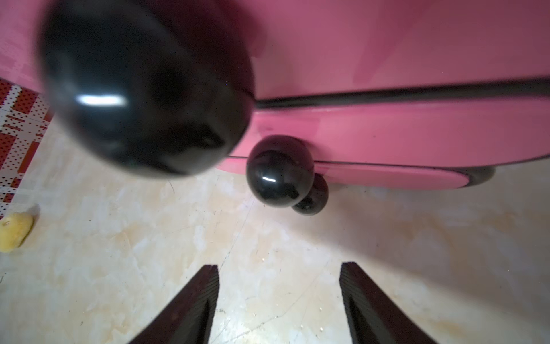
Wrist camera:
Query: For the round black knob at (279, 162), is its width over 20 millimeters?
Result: Yes
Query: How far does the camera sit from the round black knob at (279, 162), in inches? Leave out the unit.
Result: 3.3
